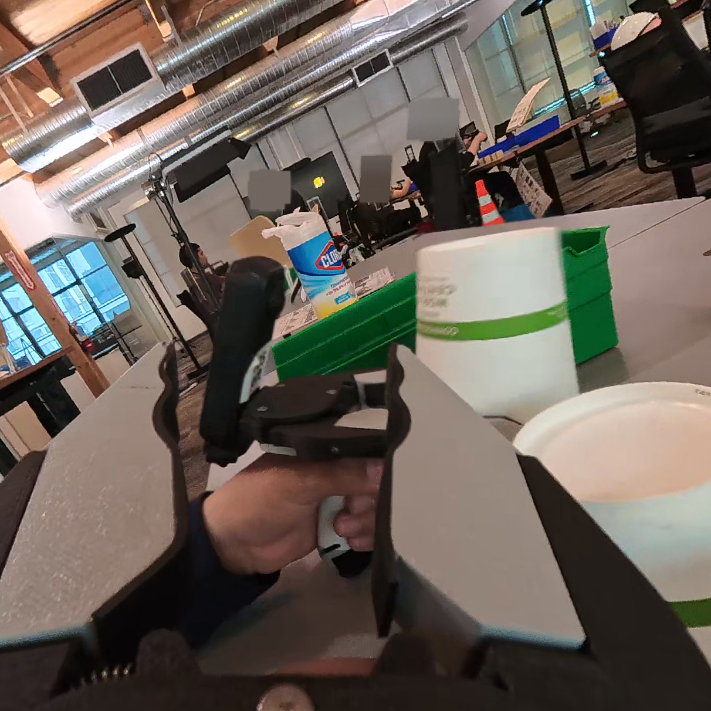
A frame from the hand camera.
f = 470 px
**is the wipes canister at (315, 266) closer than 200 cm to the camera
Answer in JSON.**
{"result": true}

